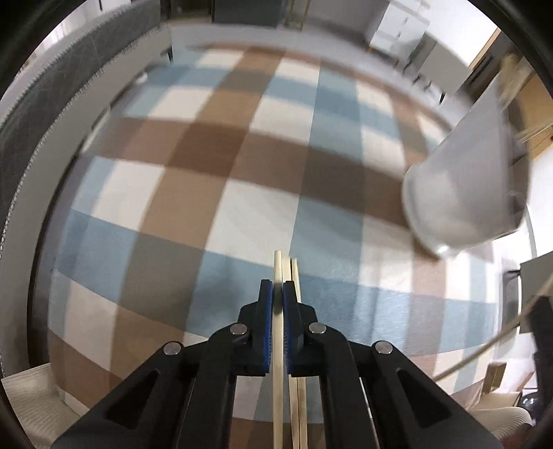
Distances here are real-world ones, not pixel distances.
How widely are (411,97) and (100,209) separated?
1.711 feet

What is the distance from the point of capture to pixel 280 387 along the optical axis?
0.341ft

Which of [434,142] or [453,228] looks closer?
[453,228]

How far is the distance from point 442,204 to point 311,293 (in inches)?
5.35

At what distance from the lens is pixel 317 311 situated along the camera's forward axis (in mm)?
154

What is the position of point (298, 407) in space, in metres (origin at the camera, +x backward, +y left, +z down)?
(-0.098, -0.014, 0.104)

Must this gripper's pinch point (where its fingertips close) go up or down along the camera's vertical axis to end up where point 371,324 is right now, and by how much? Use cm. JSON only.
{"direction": "down", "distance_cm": 4.0}

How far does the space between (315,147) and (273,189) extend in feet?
0.226

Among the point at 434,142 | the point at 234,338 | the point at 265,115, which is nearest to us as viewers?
the point at 234,338

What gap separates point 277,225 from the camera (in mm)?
169

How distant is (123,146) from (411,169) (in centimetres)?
31.2

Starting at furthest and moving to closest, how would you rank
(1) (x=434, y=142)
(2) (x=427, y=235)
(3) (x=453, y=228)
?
(1) (x=434, y=142), (2) (x=427, y=235), (3) (x=453, y=228)

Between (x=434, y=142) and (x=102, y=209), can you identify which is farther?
(x=434, y=142)

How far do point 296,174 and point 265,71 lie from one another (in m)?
0.187

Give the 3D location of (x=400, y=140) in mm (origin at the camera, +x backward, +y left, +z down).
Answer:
(-233, -170, -129)

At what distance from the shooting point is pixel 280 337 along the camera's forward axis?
117 mm

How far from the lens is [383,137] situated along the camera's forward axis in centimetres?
22.7

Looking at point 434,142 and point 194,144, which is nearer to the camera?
point 194,144

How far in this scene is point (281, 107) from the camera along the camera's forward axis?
0.213 meters

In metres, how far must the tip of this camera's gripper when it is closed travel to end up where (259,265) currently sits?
0.033

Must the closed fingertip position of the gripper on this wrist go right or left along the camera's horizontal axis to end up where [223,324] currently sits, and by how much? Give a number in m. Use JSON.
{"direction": "left", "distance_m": 0.037}

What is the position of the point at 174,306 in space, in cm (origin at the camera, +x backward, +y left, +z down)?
(-13.9, 7.5, 5.3)

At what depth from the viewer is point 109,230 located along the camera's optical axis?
0.476 feet

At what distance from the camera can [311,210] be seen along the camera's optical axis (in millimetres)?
178

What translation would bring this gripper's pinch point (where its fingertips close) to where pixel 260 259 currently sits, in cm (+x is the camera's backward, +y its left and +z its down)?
(-2.9, 1.1, -1.7)

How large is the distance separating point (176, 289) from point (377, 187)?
20.7cm

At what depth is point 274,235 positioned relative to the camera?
167 millimetres
